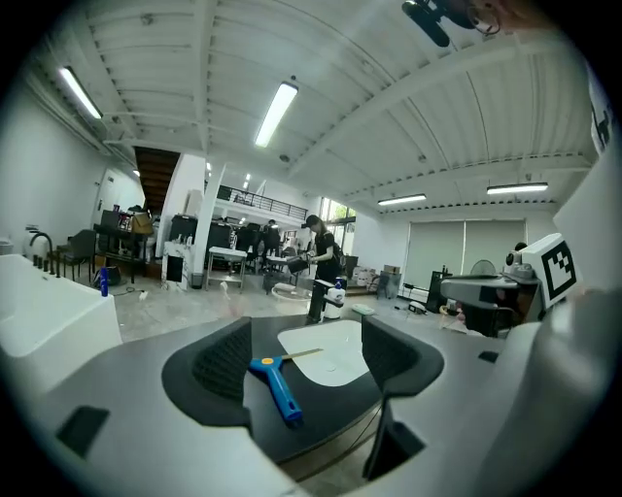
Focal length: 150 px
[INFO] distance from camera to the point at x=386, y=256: 5.18 metres
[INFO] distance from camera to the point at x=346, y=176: 3.42 metres
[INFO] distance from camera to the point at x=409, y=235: 4.75 metres
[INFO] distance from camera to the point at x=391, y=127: 1.67 metres
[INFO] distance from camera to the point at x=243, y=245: 3.29 metres
